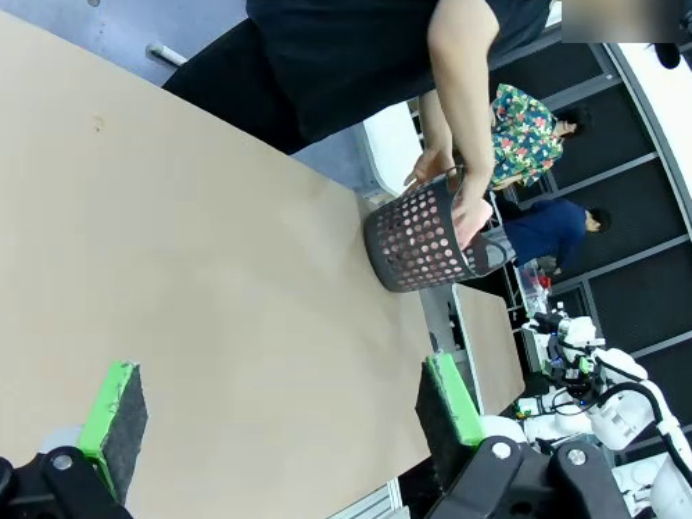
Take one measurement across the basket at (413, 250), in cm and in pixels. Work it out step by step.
Real size ≈ 20.4 cm
Opposite edges: (406, 195), (451, 282)
Size in the image = sqrt((451 - 406)^2 + (282 - 195)^2) = 98 px
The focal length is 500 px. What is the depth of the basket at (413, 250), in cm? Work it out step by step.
Depth = focal length * real size / size in the image = 500 * 20.4 / 98 = 104.1 cm
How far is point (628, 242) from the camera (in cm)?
312.3
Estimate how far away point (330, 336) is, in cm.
79.9
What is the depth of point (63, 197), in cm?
46.1
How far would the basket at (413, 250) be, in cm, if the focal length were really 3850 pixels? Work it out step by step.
Depth = focal length * real size / size in the image = 3850 * 20.4 / 98 = 801.4 cm
